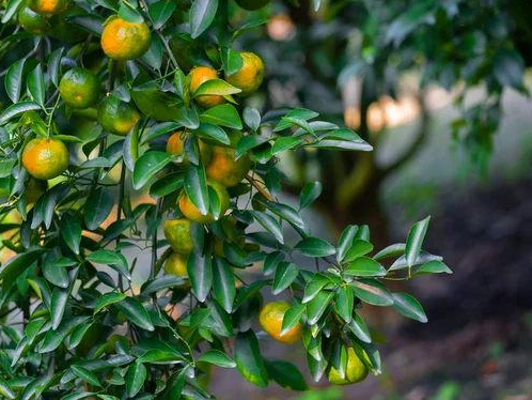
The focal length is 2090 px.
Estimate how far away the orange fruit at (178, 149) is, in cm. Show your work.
Edge pixels: (166, 141), (210, 159)
Physical span ≈ 5.1 cm
Apparent span = √((210 - 166)² + (159 - 141)²) = 48 px
Distance = focal length × physical span / apparent span = 2090 × 5.1 / 48 = 222.1 cm
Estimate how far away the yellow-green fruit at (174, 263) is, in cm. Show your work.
Edge pixels: (175, 252), (175, 276)
Physical span ≈ 2.6 cm
Apparent span = 276 - 252 = 24 px
Distance = focal length × physical span / apparent span = 2090 × 2.6 / 24 = 226.4 cm
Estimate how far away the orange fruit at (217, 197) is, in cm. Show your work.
Edge pixels: (181, 212), (228, 194)
Physical span ≈ 5.4 cm
Apparent span = √((228 - 181)² + (212 - 194)²) = 50 px
Distance = focal length × physical span / apparent span = 2090 × 5.4 / 50 = 225.7 cm
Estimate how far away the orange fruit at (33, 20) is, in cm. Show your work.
Edge pixels: (18, 14), (47, 31)
Physical span ≈ 3.7 cm
Apparent span = √((47 - 18)² + (31 - 14)²) = 34 px
Distance = focal length × physical span / apparent span = 2090 × 3.7 / 34 = 227.4 cm
